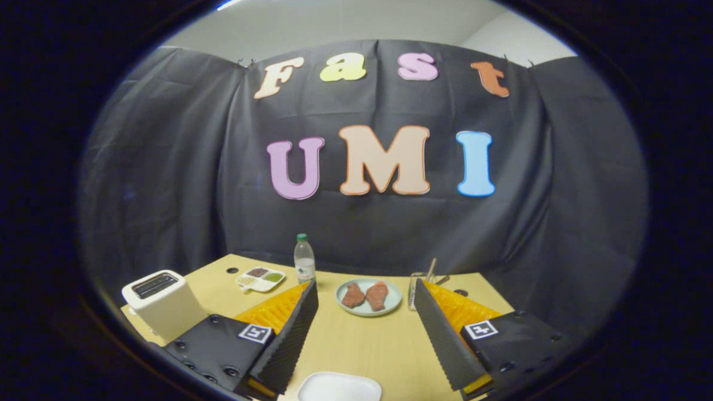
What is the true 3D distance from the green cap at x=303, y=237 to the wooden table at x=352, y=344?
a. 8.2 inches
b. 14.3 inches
b.
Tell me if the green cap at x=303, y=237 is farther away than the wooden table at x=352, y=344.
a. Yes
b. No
a.
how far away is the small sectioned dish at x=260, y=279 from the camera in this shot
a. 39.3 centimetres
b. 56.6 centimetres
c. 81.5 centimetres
b.
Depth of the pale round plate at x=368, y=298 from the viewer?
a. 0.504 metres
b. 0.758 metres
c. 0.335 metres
a.
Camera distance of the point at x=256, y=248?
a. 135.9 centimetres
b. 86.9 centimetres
b.
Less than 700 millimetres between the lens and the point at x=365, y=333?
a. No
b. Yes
b.
